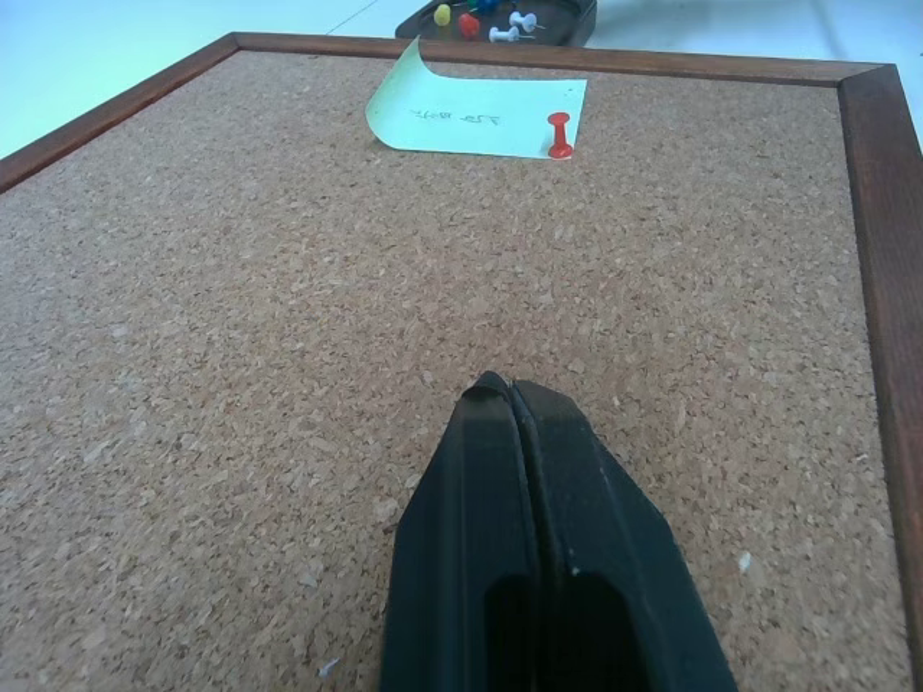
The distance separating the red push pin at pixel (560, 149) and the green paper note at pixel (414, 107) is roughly 0.061 m.
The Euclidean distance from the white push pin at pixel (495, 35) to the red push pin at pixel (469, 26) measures 0.017 m.
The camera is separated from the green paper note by 0.205 m.
